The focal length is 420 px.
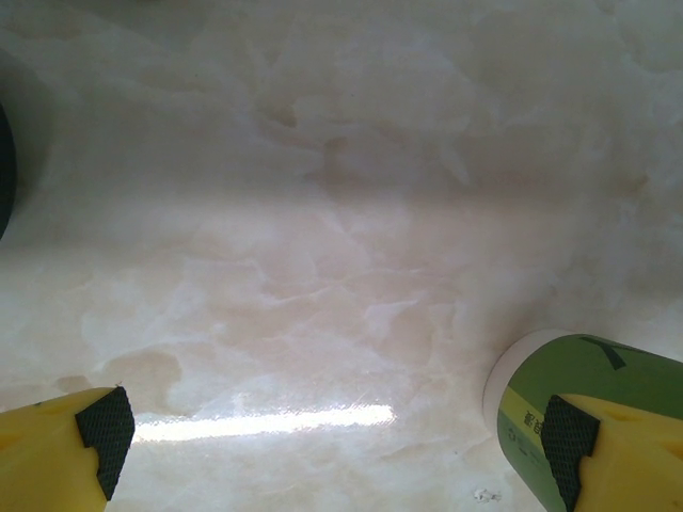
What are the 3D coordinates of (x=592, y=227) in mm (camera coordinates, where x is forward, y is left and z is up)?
(179, -111, 14)

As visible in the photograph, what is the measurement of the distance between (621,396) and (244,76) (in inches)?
6.05

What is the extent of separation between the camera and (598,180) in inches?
6.89

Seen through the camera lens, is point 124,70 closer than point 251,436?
Yes

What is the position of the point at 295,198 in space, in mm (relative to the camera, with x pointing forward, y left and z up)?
(148, 14, 21)

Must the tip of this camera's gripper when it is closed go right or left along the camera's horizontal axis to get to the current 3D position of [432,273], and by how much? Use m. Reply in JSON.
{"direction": "right", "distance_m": 0.038}

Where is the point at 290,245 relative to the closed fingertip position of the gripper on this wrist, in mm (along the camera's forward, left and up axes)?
(57, 16, 39)

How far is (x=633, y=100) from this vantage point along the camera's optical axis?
17.2 cm

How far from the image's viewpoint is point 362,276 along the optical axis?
0.159 meters

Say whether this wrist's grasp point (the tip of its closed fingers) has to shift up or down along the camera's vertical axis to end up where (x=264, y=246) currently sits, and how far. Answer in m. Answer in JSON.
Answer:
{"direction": "up", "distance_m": 0.039}

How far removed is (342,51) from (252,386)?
0.407 ft

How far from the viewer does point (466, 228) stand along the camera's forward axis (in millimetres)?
165

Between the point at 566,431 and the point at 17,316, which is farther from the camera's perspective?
the point at 17,316

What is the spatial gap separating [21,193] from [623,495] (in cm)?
16.8

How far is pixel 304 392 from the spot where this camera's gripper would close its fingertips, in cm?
7.1

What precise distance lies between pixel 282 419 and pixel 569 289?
0.133 meters

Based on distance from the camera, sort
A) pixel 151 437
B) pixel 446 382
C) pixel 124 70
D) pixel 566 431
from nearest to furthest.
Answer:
pixel 566 431 → pixel 124 70 → pixel 151 437 → pixel 446 382

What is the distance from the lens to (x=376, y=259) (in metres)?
0.159

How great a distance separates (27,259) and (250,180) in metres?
0.075

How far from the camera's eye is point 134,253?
13.9 cm

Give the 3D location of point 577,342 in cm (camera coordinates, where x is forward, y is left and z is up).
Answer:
(15.6, -9.1, -3.1)

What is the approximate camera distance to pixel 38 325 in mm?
136

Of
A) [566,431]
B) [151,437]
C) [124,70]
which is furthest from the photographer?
[151,437]

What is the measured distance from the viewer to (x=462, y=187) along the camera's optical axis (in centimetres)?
16.2

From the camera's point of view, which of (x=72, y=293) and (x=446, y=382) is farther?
(x=446, y=382)

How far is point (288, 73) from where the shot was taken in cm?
14.0
